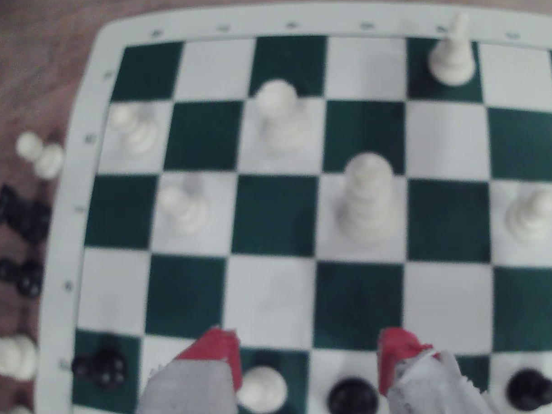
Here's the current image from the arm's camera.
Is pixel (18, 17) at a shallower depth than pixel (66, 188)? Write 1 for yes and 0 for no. 0
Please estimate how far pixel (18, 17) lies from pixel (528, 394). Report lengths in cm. Roughly 36.4 centimeters.
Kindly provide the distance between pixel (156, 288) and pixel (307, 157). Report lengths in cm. Straight line: 8.9 centimeters.
